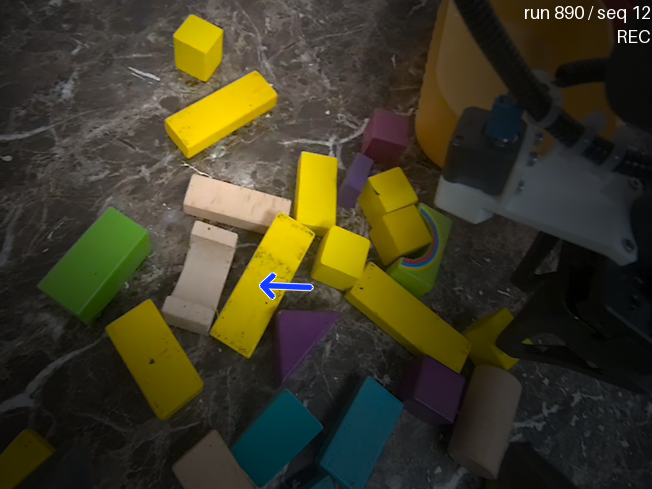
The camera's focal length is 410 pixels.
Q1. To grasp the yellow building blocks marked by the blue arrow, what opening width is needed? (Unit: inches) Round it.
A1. 1 inch

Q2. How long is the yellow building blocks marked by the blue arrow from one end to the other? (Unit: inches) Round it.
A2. 4 inches

